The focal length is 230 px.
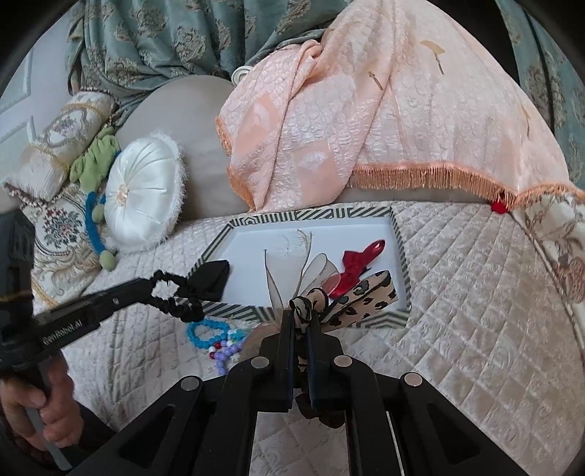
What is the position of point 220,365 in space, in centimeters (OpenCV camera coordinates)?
(-8.4, 11.9, 22.6)

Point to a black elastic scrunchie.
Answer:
(175, 297)

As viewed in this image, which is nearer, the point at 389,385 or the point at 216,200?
the point at 389,385

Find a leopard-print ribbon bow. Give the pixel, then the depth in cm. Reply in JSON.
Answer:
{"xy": [350, 297], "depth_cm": 13.1}

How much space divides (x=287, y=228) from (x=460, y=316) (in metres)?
0.341

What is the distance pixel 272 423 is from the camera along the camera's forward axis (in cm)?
17.3

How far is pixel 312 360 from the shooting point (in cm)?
7.9

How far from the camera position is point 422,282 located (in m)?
0.270

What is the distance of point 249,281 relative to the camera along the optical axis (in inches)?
13.81

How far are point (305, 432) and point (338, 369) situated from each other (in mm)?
148

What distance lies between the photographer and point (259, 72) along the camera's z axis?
0.442 meters

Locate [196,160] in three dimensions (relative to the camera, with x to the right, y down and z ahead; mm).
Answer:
(-291, -295, 580)

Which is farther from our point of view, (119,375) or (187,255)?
(187,255)

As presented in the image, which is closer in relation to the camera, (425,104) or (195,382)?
(195,382)

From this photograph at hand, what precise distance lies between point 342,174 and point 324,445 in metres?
0.455

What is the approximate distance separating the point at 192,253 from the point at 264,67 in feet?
1.667

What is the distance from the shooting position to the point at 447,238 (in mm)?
322

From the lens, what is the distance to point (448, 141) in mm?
335

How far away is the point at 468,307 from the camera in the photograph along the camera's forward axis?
0.707ft
